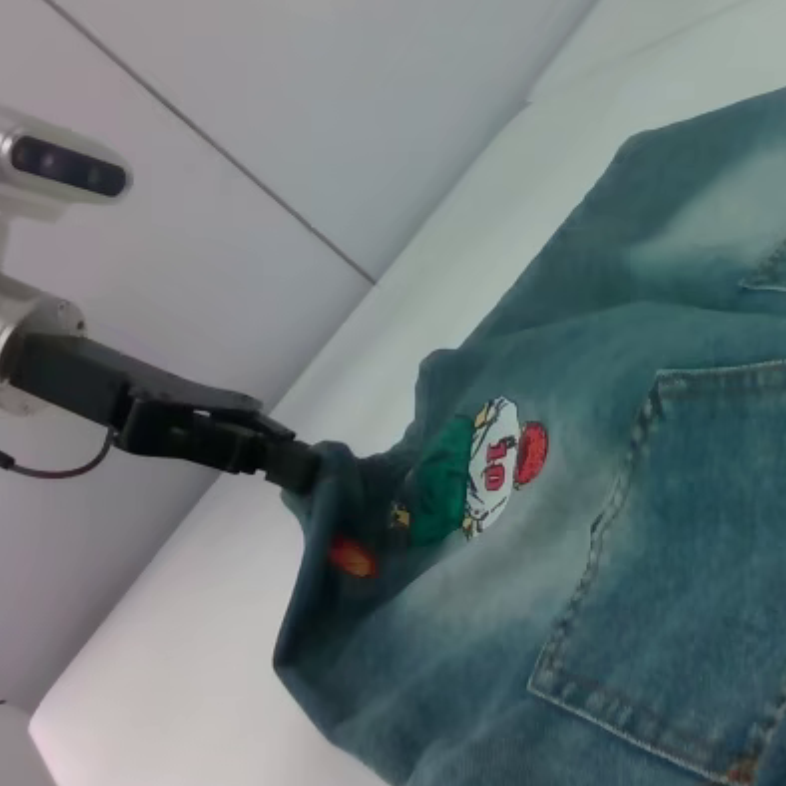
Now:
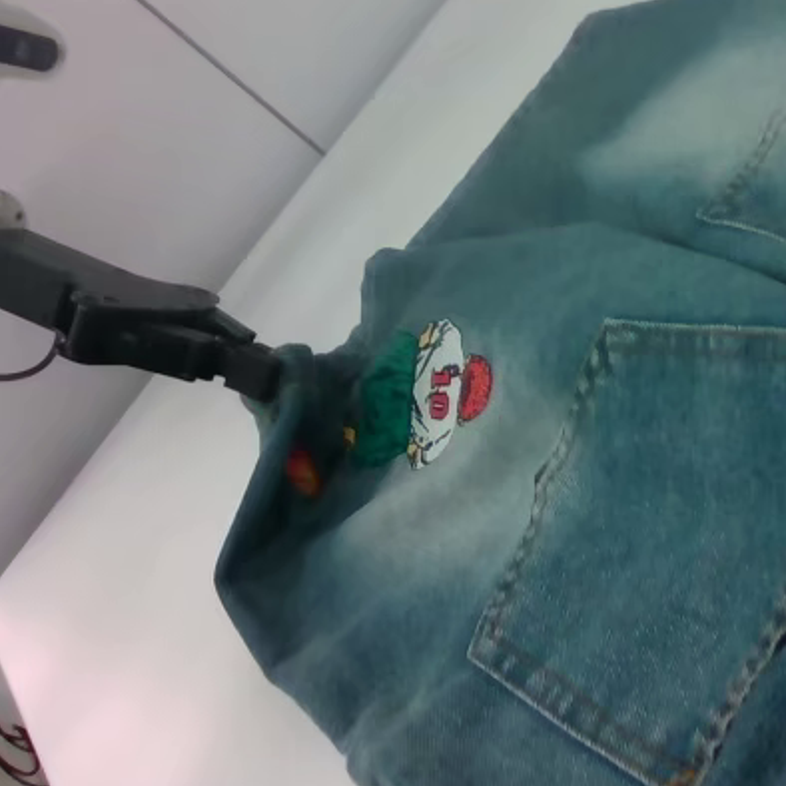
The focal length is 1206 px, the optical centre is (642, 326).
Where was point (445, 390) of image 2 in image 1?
[501, 461]
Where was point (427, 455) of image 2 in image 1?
[483, 524]
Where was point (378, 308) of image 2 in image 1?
[431, 403]
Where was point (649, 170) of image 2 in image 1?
[692, 259]
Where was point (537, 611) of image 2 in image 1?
[595, 643]
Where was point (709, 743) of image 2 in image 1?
[766, 732]
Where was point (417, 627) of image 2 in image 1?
[477, 674]
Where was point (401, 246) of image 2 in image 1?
[454, 347]
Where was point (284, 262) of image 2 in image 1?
[336, 376]
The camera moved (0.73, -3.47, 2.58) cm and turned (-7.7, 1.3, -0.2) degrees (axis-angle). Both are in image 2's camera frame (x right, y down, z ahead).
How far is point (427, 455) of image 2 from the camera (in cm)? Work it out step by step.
In image 1: (483, 524)
Lens distortion: small
Without the rotation = (483, 524) rotated by (7.7, -1.3, 0.2) degrees = (457, 360)
Shift in y = 360 - 455 = -95 px
Pixels from centre = 360 - 326 = 34 px
Depth = (focal length * move down - pixels from centre * move ahead) / shift = (1206 * (-3.47) - 34 * 2.58) / (-95) = (-4184.82 - 87.72) / (-95) = -4272.54 / (-95) = 45.0 cm
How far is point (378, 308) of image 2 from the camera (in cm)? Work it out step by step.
In image 1: (431, 403)
Lens distortion: small
Without the rotation = (431, 403) rotated by (7.7, -1.3, 0.2) degrees = (403, 240)
Shift in y = 240 - 308 = -68 px
Pixels from centre = 240 - 326 = -86 px
Depth = (focal length * move down - pixels from centre * move ahead) / shift = (1206 * (-3.47) - (-86) * 2.58) / (-68) = (-4184.82 - (-221.88)) / (-68) = -3962.94 / (-68) = 58.3 cm
